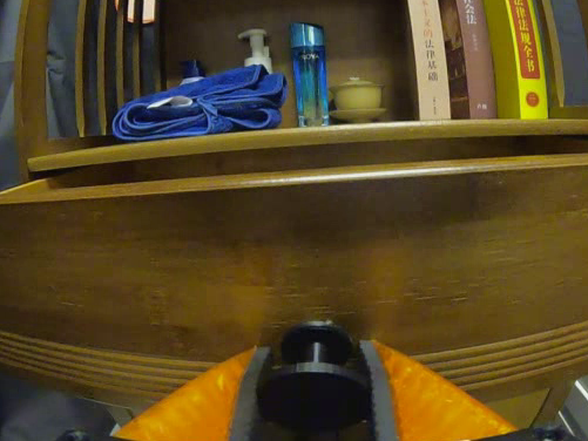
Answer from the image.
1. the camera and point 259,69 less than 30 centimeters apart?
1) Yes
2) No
2
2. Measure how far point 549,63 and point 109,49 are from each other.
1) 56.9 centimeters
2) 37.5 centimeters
1
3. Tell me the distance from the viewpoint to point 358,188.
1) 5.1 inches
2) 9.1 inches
1
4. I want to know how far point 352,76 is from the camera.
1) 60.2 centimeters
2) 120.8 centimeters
1
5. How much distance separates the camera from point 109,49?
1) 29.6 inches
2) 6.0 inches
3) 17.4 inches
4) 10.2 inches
3
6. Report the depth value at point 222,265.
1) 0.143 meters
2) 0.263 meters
1
